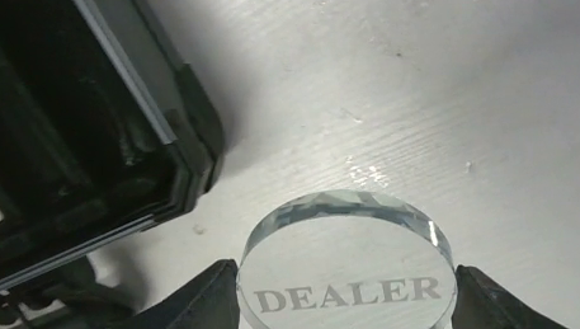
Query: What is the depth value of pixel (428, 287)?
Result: 132 millimetres.
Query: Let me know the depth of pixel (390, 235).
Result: 125 millimetres.
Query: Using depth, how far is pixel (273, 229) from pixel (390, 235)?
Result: 28 millimetres.
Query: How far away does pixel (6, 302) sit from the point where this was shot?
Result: 294 millimetres.
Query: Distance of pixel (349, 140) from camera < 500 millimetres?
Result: Yep.
